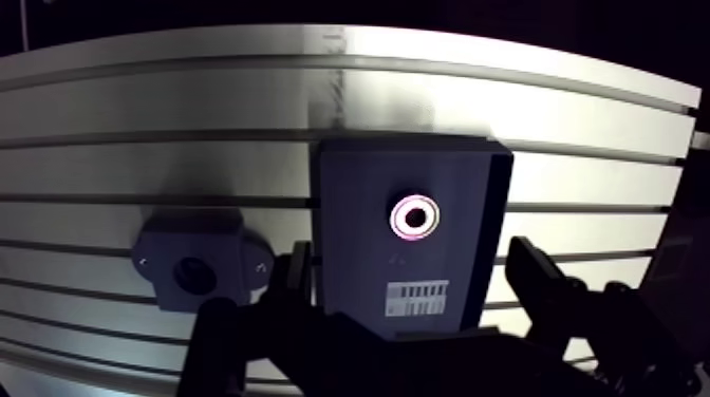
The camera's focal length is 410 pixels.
<question>Along the viewing direction, how far away is the bearing at (414, 216)? (Unit: cm) Digits only.</question>
<answer>28.5</answer>
<question>What's the spatial distance between the housing at (195, 269) and the tray at (354, 211)? (Unit: cm) Digits only.</question>
<answer>12.7</answer>
<question>What depth does the camera see point (162, 270) at? (Unit: cm) Digits only.</question>
<answer>28.2</answer>
